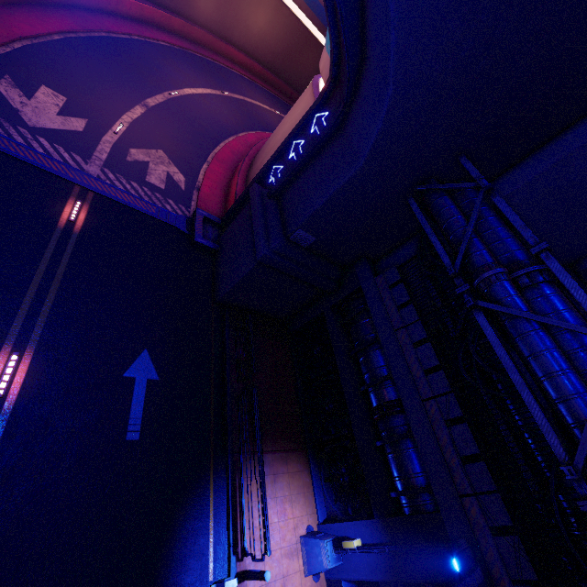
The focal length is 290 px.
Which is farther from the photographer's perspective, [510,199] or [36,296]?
[510,199]

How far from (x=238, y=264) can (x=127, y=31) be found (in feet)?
71.4

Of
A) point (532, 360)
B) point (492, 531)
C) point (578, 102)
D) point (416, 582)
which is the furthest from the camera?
point (578, 102)

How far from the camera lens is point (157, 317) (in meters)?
11.3

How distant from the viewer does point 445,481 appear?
27.5 ft

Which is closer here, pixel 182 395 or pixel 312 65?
pixel 182 395

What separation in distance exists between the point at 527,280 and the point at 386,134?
5.67m

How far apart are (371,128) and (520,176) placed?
5626 millimetres

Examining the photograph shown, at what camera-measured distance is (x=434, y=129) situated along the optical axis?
877 cm

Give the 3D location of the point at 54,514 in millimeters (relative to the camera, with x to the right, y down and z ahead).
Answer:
(-5644, 5211, 6934)

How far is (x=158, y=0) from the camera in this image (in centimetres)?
2414

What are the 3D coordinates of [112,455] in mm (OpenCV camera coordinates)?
(-5073, 4533, 8219)

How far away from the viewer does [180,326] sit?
11758mm

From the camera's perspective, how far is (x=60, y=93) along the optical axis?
13992mm

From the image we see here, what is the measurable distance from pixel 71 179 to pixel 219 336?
28.6 ft

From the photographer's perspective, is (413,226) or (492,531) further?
(413,226)

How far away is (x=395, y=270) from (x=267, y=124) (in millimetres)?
27226

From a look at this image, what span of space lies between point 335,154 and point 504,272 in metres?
6.68

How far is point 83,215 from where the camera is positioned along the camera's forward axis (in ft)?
37.6

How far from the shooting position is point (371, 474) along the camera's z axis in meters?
10.0

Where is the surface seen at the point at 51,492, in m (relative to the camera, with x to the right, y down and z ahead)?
(-5.84, 4.80, 7.09)

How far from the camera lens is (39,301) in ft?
29.5

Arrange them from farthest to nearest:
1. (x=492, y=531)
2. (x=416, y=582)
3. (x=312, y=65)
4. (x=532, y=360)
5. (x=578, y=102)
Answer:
1. (x=312, y=65)
2. (x=578, y=102)
3. (x=416, y=582)
4. (x=492, y=531)
5. (x=532, y=360)
